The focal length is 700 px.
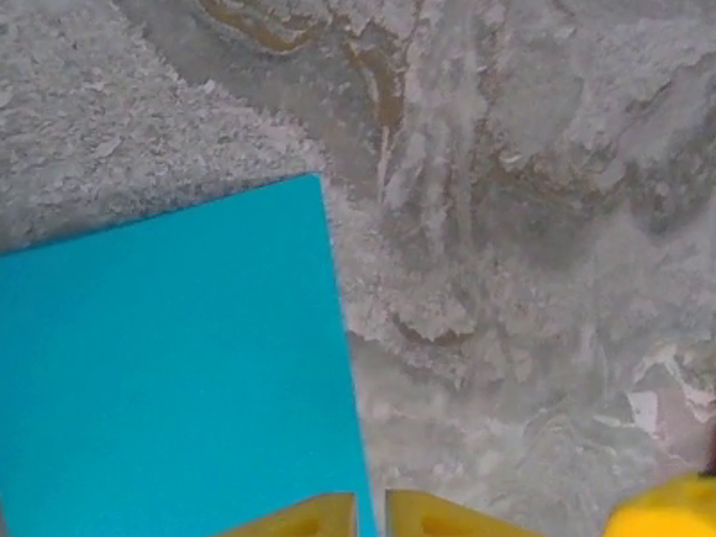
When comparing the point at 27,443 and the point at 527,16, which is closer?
the point at 27,443

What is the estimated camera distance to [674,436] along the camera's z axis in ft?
1.189

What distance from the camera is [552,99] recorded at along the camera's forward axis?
0.264 meters

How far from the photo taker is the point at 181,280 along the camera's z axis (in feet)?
0.547

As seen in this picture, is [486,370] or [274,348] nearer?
[274,348]

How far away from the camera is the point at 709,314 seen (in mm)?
381

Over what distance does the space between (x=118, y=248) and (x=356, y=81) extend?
0.083 meters

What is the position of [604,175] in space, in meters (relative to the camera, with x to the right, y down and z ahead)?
(0.104, -0.039, 0.294)

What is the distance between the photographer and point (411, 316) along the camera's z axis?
0.221m

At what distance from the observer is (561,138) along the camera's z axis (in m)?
0.270

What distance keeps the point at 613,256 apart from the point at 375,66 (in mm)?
156

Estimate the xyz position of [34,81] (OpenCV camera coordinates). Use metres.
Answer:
(-0.066, -0.038, 0.141)

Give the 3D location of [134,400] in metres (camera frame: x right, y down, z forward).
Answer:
(-0.051, 0.030, 0.161)

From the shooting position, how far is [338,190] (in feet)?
0.647

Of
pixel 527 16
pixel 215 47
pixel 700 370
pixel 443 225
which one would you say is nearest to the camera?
pixel 215 47

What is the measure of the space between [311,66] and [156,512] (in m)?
0.120

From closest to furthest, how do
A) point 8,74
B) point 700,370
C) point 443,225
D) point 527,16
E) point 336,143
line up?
point 8,74 → point 336,143 → point 443,225 → point 527,16 → point 700,370

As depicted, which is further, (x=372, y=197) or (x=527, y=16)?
(x=527, y=16)

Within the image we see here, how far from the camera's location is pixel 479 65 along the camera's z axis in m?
0.234

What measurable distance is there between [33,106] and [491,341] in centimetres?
16.8

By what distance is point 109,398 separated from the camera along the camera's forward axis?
15.7cm

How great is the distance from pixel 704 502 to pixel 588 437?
10.6 centimetres

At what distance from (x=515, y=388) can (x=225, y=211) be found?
5.53 inches
